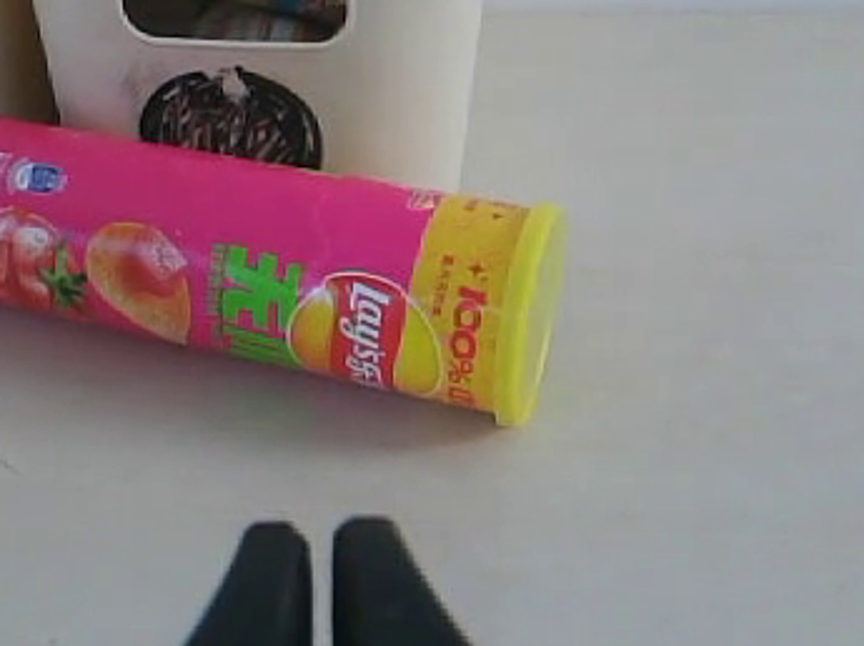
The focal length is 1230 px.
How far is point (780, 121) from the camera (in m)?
0.567
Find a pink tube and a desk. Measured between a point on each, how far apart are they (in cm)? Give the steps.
Pink tube: at (236, 264), depth ~ 38.5 cm
Desk: at (835, 481), depth ~ 37.8 cm
Offset in the image plane ~ 19.4 cm
Depth offset = 38.5 - 37.8 = 0.7 cm
Total distance = sqrt(offset in the image plane**2 + depth offset**2) = sqrt(19.4**2 + 0.7**2) = 19.4 cm
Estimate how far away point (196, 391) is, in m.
0.415
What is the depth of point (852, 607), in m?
0.339
